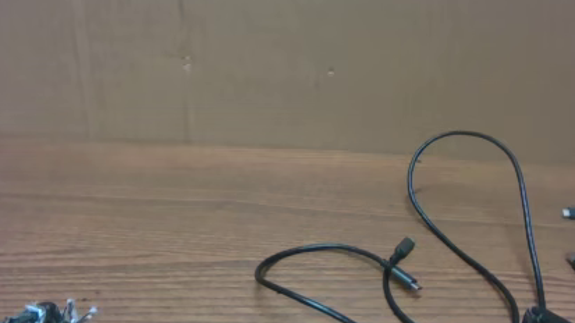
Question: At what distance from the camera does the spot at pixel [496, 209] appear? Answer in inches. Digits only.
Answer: 19.5

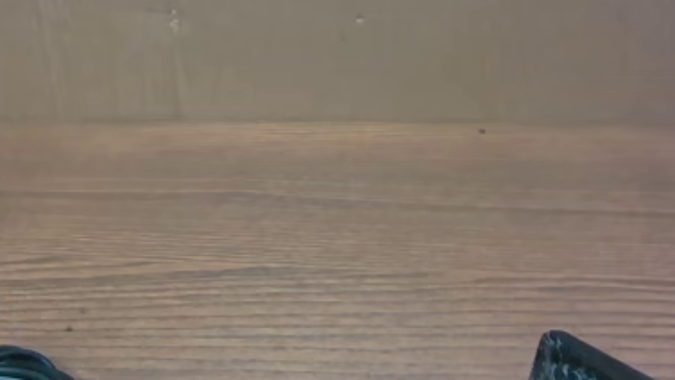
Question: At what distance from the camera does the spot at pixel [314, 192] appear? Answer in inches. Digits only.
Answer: 19.7

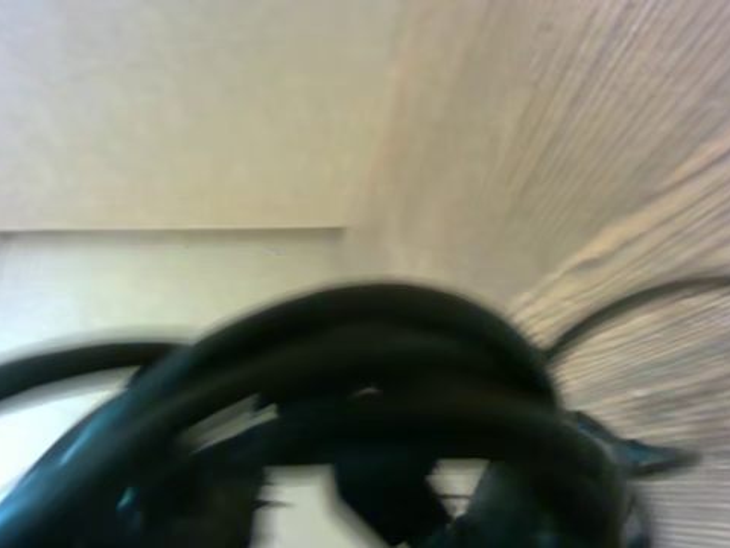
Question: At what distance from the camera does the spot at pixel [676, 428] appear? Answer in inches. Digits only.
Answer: 8.9

